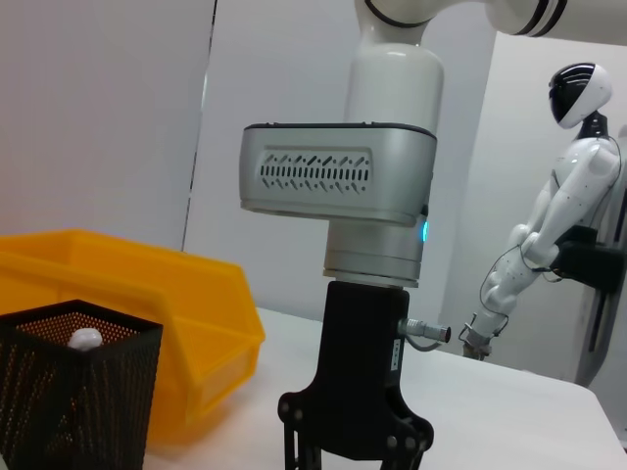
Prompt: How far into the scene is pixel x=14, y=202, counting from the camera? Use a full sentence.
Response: The camera depth at pixel x=14, y=202 is 57.7 cm.

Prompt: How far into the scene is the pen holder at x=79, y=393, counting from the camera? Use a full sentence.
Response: The camera depth at the pen holder at x=79, y=393 is 31.8 cm.

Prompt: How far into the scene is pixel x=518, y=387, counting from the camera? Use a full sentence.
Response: The camera depth at pixel x=518, y=387 is 71.0 cm.

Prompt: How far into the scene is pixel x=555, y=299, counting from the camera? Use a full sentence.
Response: The camera depth at pixel x=555, y=299 is 217.2 cm.

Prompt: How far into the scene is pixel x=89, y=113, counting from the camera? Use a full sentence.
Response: The camera depth at pixel x=89, y=113 is 65.5 cm.

